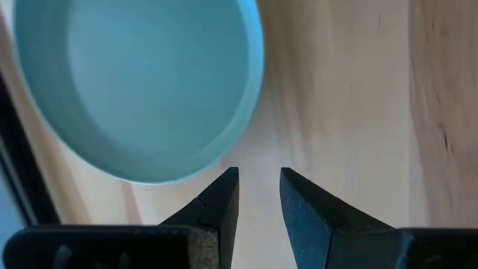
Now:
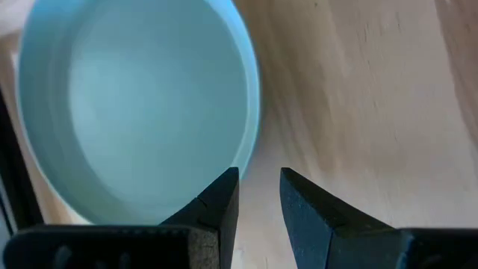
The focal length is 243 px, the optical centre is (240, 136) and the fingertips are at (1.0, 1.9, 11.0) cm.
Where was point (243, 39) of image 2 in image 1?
[251, 14]
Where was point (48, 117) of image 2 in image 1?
[46, 68]
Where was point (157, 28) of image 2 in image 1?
out of view
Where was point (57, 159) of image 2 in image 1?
[59, 109]
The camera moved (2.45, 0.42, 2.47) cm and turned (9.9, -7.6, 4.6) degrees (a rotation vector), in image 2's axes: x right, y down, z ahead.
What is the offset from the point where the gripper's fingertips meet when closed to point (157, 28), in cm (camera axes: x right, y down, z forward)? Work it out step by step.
In image 1: out of view, so can't triangulate
Depth: about 16.1 cm
Right of the camera: about -5.6 cm
Down from the camera: about -7.3 cm
From the fingertips = (right, down, depth) - fingertips = (-5.6, -7.3, 16.1) - (1.0, 1.9, 11.0) = (-6.6, -9.2, 5.1) cm
Between the fingers? no
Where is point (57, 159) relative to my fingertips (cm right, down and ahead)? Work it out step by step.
In image 1: (59, 109)
Lens distortion: small
With the camera's turn undone = (59, 109) rotated by (-9.9, 7.6, -4.6) degrees = (105, 164)
Disparity in x = 105 - 57 = 48 px
Pixels from centre = 105 - 240 = -135 px
Depth = (focal length * move right - pixels from centre * move ahead) / disparity = (243 * 2.45 - (-135) * 2.47) / 48 = (595.35 - (-333.45)) / 48 = 928.8 / 48 = 19.3 cm
Right of the camera: about -14.7 cm
Down from the camera: about 1.9 cm
From the fingertips = (right, down, depth) - fingertips = (-14.7, 1.9, 19.3) - (1.0, 1.9, 11.0) = (-15.7, 0.0, 8.3) cm
Between the fingers? no
